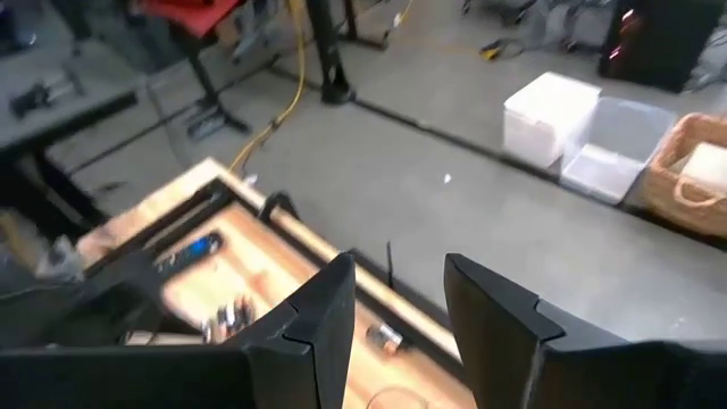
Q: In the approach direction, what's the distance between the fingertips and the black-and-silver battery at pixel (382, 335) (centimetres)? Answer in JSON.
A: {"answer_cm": 31.9}
